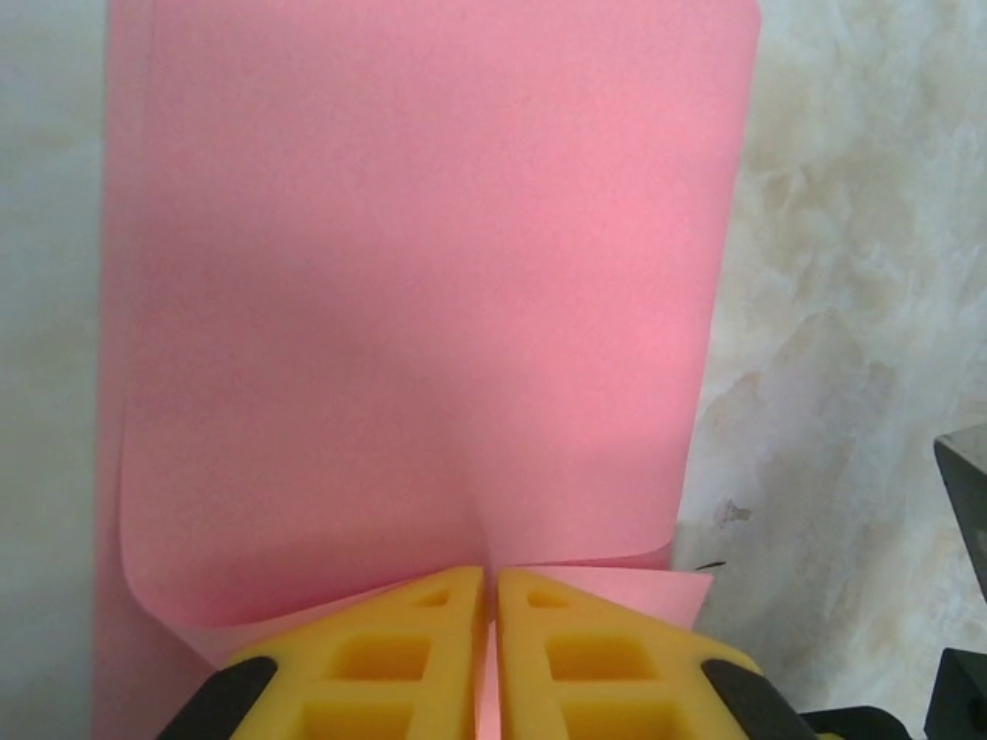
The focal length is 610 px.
- lateral offset of the pink sheet at (412, 245) from the gripper fingers? Tell me briefly.
- 10 mm left, approximately.
- If we only count the gripper's forward direction, how far is the pink sheet at (412, 245) from the fingertips? Tell me briefly.
- 7 mm ahead.
